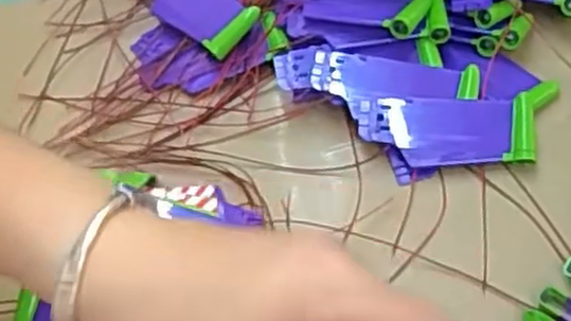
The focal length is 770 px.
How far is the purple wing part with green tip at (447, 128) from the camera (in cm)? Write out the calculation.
Opposite edges: (378, 134), (535, 134)
Actual span ≈ 8.2 cm
Span in pixels = 535 - 378 = 157 px
Depth = focal length × actual span / span in pixels = 770 × 8.2 / 157 = 40.2 cm
